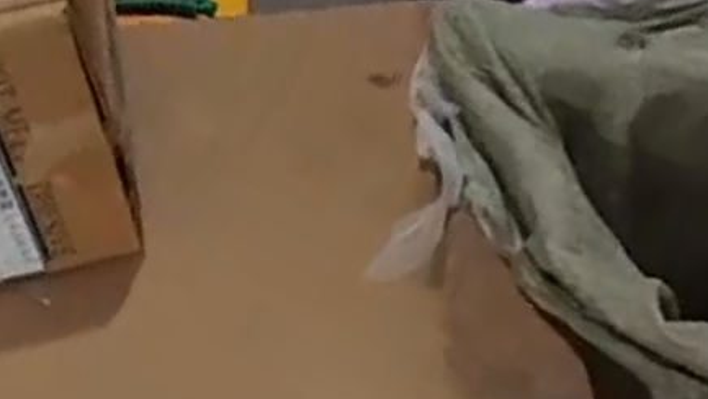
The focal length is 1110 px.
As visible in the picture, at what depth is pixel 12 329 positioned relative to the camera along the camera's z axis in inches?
32.06

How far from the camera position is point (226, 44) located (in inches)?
39.31

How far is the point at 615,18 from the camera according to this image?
907 millimetres

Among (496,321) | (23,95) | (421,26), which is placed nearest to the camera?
(23,95)

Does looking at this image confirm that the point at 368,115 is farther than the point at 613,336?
Yes

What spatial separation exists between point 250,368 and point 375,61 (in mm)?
282

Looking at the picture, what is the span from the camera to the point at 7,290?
2.670 ft

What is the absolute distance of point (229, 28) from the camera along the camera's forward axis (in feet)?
3.288

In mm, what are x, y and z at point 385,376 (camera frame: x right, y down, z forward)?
(23, 133, 858)

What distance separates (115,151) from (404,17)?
0.982 feet

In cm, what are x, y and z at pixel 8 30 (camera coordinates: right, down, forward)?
(-21.0, -10.3, 66.7)

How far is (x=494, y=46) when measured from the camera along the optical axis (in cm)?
85.5

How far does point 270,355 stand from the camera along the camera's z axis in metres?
0.849

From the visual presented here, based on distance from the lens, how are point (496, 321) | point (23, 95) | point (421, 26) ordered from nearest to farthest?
point (23, 95) → point (496, 321) → point (421, 26)

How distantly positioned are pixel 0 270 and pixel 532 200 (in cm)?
38.4

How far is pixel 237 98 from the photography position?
992mm

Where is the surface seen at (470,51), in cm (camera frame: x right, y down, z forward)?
(9.2, -11.7, 87.5)

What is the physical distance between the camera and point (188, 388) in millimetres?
815

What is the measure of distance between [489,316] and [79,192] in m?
0.301

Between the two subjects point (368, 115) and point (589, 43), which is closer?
point (589, 43)

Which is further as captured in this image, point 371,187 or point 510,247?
point 371,187

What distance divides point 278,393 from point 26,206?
22.5 cm

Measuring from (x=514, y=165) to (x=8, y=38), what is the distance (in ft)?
1.164
